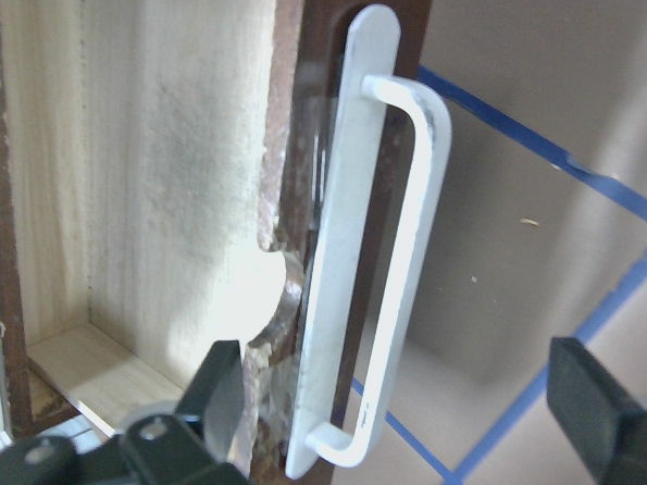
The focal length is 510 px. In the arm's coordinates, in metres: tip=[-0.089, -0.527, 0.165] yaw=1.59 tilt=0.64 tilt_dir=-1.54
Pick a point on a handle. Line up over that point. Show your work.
Handle: at (368, 85)
Going straight down, the gripper lands at: (556, 239)
Offset right in the picture ≈ -0.016 m
Offset up in the picture ≈ 0.079 m
Picture right, in the arm's axes = (cos(yaw), sin(yaw)) = (cos(1.59), sin(1.59)) = (-0.019, 1.000)
Picture up, in the arm's axes = (-sin(yaw), cos(yaw)) = (-1.000, -0.019)
Move = offset right × picture right + offset up × picture up = -0.016 × (-0.019, 1.000) + 0.079 × (-1.000, -0.019) = (-0.079, -0.018) m
Goal = tip + move = (-0.089, -0.527) + (-0.079, -0.018) = (-0.168, -0.545) m
Distance to move = √((-0.079)² + (-0.018)²) = 0.081 m
Lined up to begin with (within 0.02 m)? 0.081 ≥ 0.02, so no
